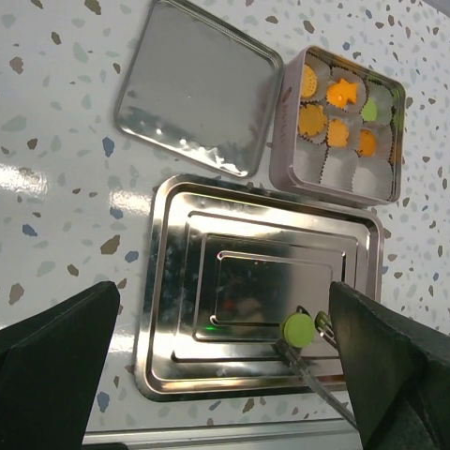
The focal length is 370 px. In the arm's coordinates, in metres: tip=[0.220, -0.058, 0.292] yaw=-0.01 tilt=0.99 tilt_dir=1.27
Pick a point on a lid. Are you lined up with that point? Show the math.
Lid: pixel (202, 88)
Going straight down, the gripper lands at: (127, 269)
Offset right in the image ≈ 0.082 m
Offset up in the image ≈ 0.223 m
Image right, in the arm's axes = (cos(yaw), sin(yaw)) = (cos(-0.01), sin(-0.01)) = (1.000, -0.010)
Image up, in the arm's axes = (-sin(yaw), cos(yaw)) = (0.010, 1.000)
Move = offset right * image right + offset up * image up = 0.082 * (1.000, -0.010) + 0.223 * (0.010, 1.000) = (0.084, 0.222) m
Goal = tip + move = (0.220, -0.058) + (0.084, 0.222) = (0.304, 0.164) m
Length of the move = sqrt(0.084^2 + 0.222^2) = 0.237 m
Lined up (within 0.02 m)? 0.237 >= 0.02, so no
